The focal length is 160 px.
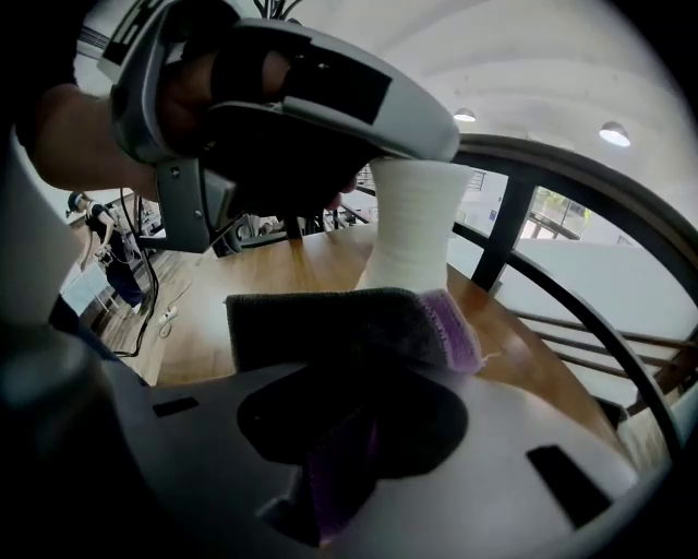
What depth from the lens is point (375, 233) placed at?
0.50 meters

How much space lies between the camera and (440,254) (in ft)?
0.35

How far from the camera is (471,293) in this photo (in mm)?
277

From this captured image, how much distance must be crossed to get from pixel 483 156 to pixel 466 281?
10.67 inches

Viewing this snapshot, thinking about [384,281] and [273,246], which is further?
[273,246]

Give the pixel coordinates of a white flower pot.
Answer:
(414, 224)

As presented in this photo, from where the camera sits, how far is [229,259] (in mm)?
406

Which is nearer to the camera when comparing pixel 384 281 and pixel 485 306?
pixel 384 281

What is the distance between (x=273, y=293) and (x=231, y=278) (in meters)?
0.13

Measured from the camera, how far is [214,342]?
0.20m

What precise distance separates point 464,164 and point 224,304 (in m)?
0.60

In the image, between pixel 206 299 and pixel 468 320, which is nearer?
pixel 468 320

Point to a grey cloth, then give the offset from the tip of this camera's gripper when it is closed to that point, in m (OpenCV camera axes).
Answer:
(328, 322), offset (-0.007, -0.024, -0.012)

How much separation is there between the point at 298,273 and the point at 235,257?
237mm

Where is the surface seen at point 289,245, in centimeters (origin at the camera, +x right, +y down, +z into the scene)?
(-18.2, -8.1, 45.3)

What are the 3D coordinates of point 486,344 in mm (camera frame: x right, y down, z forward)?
(198, 105, 193)

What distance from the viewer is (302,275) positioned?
1.105 ft

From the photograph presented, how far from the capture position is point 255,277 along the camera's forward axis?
0.33 metres

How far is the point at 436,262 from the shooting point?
10.9cm
